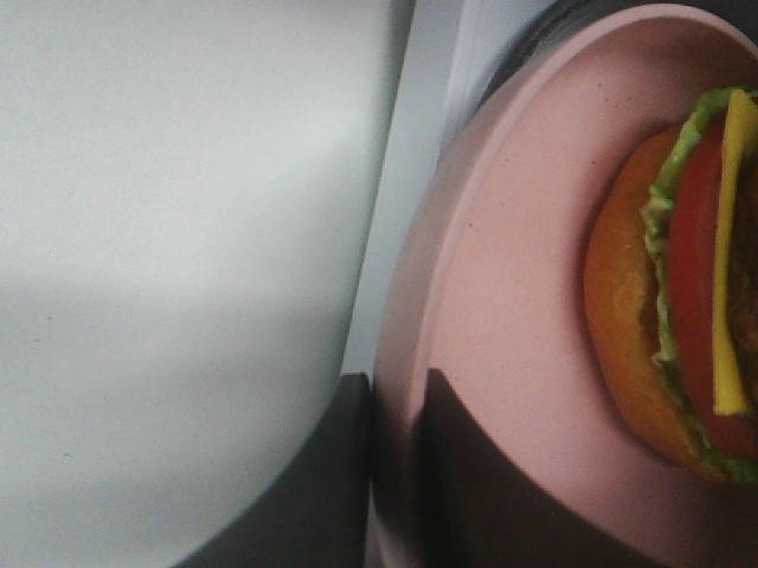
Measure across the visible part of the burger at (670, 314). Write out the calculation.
Actual size ≈ 9.5 cm
Edges: (670, 127), (670, 460)
Apparent size = 460 - 127 = 333 px
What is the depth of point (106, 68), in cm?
18.2
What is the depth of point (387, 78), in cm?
24.5
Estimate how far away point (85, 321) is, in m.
0.189
